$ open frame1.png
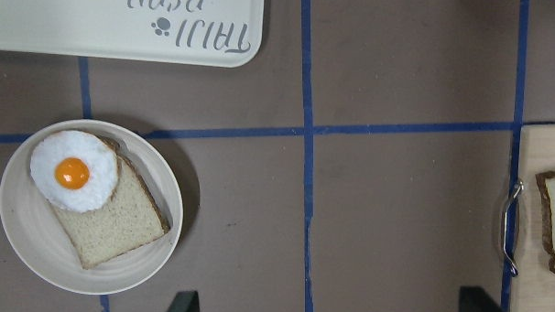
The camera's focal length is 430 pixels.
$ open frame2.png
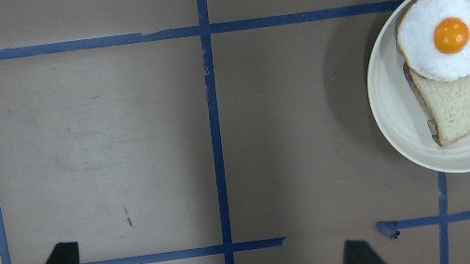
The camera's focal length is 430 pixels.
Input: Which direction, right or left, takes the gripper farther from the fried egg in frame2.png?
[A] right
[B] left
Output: B
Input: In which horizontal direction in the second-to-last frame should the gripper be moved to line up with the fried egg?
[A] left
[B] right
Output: A
